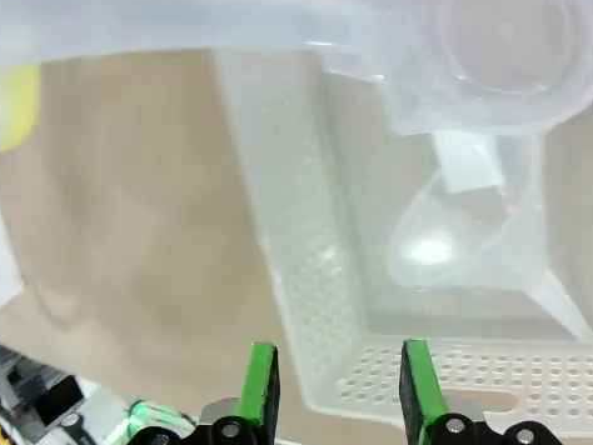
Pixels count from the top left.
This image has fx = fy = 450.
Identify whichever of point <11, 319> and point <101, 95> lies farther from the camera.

point <11, 319>

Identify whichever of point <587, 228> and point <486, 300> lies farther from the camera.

point <486, 300>

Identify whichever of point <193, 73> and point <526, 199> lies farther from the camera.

point <193, 73>

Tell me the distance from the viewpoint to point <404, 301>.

30.9 cm

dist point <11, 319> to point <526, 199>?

81.3 cm

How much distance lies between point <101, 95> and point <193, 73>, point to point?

11.7 cm

